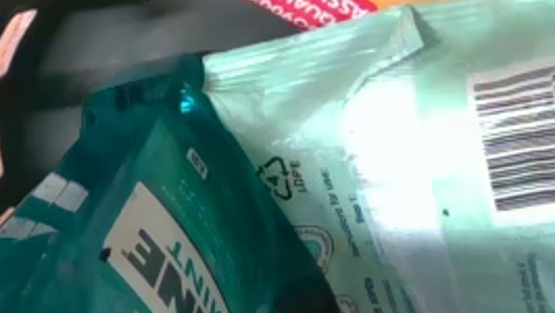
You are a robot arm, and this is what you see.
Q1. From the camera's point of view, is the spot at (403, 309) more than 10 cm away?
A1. yes

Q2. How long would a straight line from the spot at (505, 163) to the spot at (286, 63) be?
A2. roughly 4.2 cm

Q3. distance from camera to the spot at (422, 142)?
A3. roughly 12.1 cm

